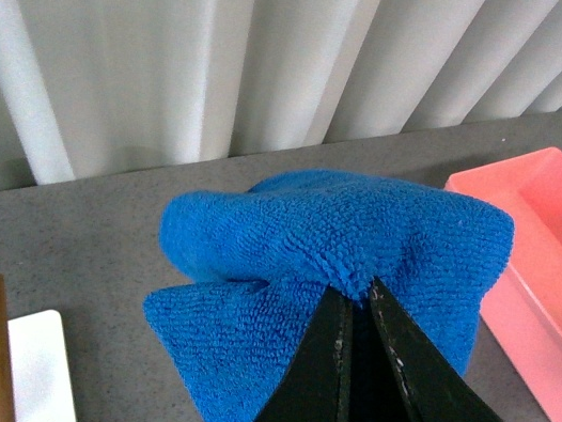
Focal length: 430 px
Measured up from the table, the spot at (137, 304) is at 0.0 centimeters.
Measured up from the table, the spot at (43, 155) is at 5.0 centimeters.
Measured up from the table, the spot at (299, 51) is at 17.5 centimeters.
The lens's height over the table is 46.5 centimeters.
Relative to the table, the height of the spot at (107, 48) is 17.7 centimeters.
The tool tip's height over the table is 37.8 centimeters.
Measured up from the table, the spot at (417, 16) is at 22.1 centimeters.
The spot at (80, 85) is 14.3 centimeters above the table.
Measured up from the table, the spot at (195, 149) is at 2.9 centimeters.
